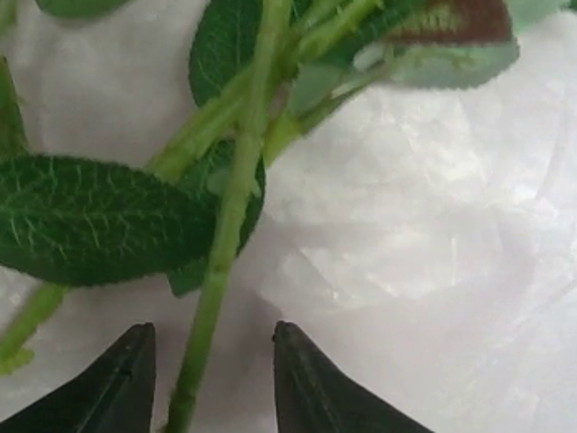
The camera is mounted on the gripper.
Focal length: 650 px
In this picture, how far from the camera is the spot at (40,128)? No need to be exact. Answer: Depth: 14 centimeters.
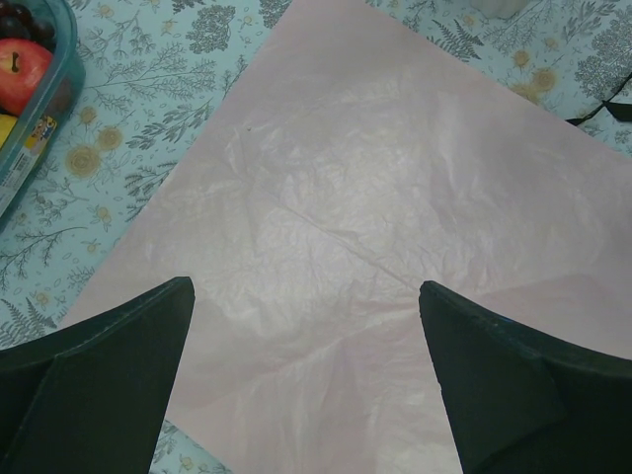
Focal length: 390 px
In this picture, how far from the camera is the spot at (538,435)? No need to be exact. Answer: Depth: 7 centimeters.
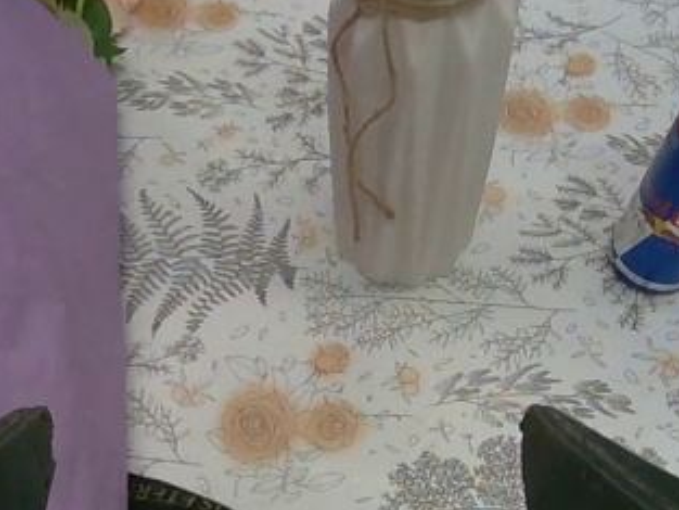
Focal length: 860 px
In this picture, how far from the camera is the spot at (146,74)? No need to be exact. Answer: Depth: 58 centimeters.
